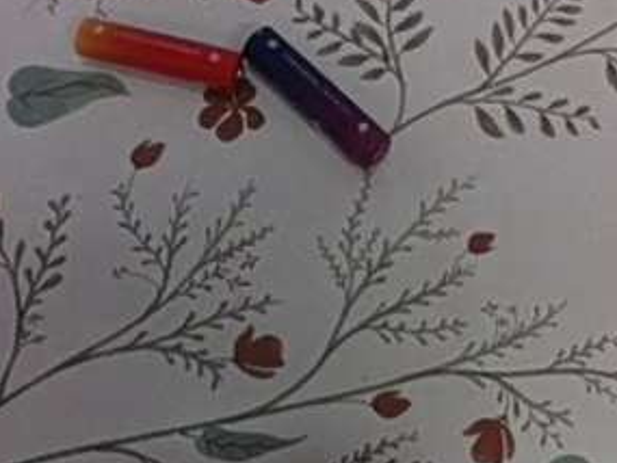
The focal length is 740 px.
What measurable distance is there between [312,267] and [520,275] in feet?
0.16

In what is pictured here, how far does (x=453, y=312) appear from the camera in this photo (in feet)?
0.55

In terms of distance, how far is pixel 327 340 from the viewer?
6.43 inches

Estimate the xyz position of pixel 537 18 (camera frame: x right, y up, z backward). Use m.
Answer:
(0.063, 0.061, -0.195)

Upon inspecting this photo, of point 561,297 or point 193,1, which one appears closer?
point 561,297

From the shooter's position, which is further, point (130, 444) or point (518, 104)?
point (518, 104)

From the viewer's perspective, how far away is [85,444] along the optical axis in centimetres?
15.3

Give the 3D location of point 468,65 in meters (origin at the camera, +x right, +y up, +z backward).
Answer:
(0.042, 0.044, -0.188)

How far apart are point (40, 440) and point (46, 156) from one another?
6.8 centimetres

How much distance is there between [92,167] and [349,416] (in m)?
0.09

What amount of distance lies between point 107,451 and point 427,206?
0.09m

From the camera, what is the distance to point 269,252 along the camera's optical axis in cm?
16.9

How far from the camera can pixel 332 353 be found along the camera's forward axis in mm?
163

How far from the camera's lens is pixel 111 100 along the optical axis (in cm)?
18.0

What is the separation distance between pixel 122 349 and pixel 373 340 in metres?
0.06

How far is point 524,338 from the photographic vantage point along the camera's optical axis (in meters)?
0.17

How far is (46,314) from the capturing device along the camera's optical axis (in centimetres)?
16.2

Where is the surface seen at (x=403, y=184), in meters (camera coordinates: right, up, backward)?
(0.023, 0.011, -0.176)

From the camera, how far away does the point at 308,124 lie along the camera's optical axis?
0.591 feet

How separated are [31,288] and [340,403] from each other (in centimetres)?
7.6

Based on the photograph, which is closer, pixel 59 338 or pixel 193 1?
pixel 59 338
